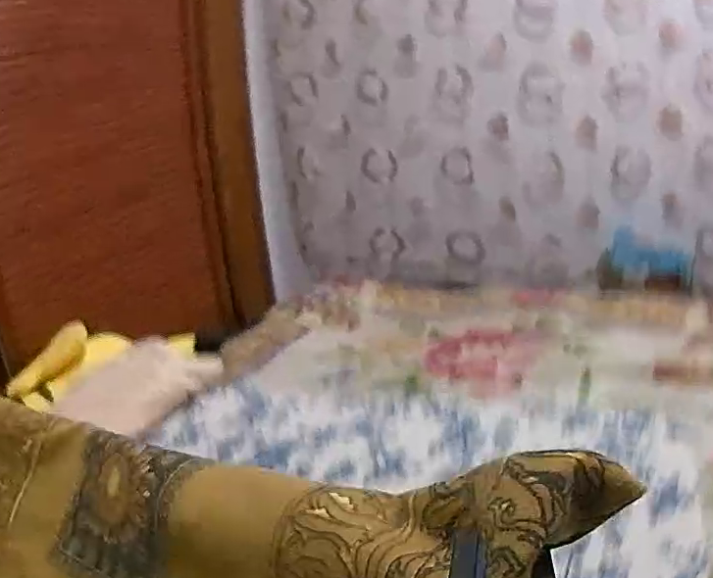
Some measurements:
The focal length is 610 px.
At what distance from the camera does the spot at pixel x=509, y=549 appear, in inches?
3.7 inches
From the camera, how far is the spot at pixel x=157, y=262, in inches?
55.8 inches
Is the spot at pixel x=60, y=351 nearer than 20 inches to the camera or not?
no
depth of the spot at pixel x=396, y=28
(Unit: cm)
217.9 centimetres
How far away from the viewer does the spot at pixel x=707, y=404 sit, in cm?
95.7 centimetres
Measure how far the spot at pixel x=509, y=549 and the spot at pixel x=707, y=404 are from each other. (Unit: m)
1.072 metres
